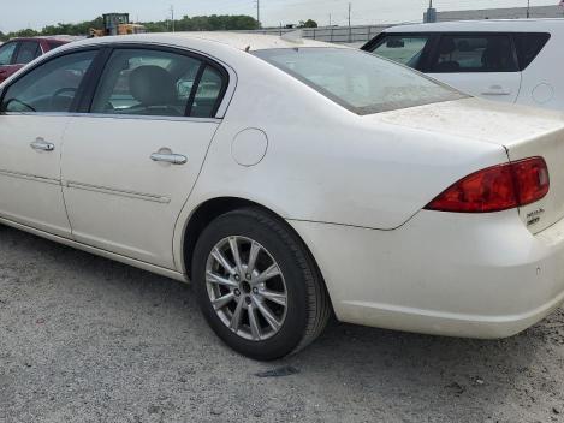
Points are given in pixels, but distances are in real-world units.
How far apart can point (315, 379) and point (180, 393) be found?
2.07ft

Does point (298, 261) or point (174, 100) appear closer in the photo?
point (298, 261)

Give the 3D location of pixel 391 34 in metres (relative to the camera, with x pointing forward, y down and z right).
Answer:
(6.93, -1.90, 1.17)

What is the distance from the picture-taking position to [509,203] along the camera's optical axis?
8.48ft

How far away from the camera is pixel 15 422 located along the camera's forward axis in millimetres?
2688

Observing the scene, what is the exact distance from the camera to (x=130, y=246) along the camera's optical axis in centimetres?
364

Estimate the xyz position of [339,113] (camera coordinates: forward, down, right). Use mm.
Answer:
(2889, -438, 257)

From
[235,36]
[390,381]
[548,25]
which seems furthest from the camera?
[548,25]

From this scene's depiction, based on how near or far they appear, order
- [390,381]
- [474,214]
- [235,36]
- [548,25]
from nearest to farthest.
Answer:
1. [474,214]
2. [390,381]
3. [235,36]
4. [548,25]

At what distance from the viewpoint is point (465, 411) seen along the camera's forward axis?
2823 millimetres

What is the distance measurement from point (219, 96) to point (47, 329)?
160cm

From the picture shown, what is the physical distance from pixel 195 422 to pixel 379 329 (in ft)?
4.16

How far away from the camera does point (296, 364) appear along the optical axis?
3180 mm

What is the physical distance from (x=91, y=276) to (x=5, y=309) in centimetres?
64

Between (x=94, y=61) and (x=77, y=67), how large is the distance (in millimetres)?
228

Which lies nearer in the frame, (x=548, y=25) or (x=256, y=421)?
(x=256, y=421)

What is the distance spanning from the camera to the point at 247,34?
12.6 feet

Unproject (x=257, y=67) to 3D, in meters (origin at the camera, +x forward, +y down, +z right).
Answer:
(3.20, -0.72, -0.12)

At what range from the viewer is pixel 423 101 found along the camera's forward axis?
134 inches

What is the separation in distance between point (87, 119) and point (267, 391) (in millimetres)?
1939

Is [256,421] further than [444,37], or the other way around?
[444,37]

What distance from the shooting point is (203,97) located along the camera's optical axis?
331cm

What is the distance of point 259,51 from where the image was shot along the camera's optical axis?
3.43 metres
